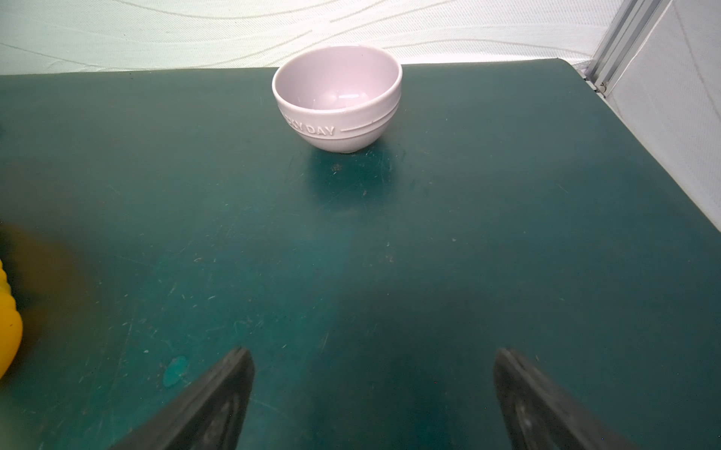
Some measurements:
State the gripper-frame displacement from the fingertips to the lilac bowl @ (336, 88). Report lengths in cm. Reply in plain English.
=> About 3.3 centimetres to the left, 8.5 centimetres up and 24.2 centimetres forward.
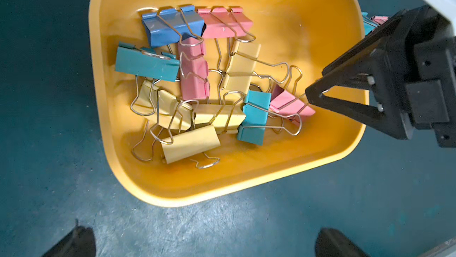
State the gripper-frame displacement from the fingertips to the yellow tray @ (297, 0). Report lengths in cm. Reply in plain English.
=> About 9.6 centimetres to the right, 7.0 centimetres up and 20.6 centimetres forward.
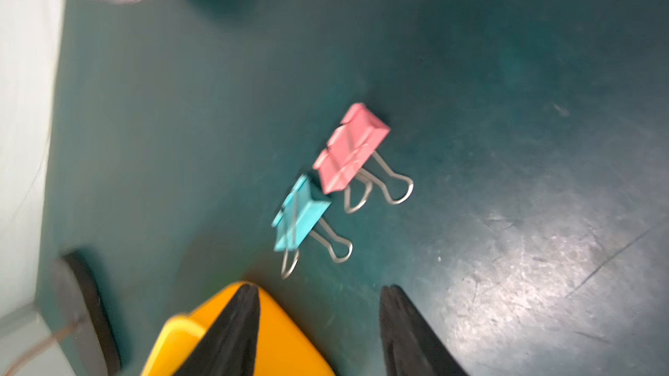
State the gripper-frame displacement from the fingertips to the clip @ (353, 142). Report lengths in cm. Reply in plain English.
=> About 2.7 centimetres to the right, 1.7 centimetres up and 9.3 centimetres forward.
